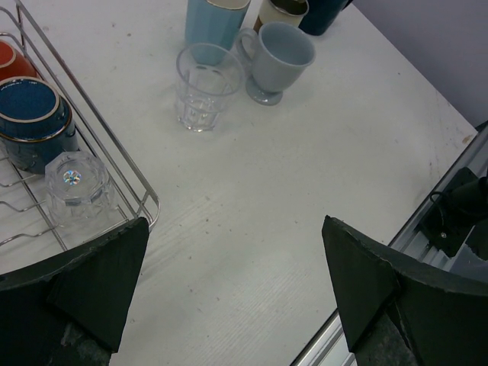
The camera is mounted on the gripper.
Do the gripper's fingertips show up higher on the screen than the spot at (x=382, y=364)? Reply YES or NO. YES.
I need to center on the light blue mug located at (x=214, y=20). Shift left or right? From what I can see, left.
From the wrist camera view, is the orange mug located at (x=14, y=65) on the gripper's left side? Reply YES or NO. YES
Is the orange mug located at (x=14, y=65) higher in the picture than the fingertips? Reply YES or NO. YES.
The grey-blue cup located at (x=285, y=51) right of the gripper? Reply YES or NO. YES
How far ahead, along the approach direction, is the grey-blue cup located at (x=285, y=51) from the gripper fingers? 37.1 centimeters.
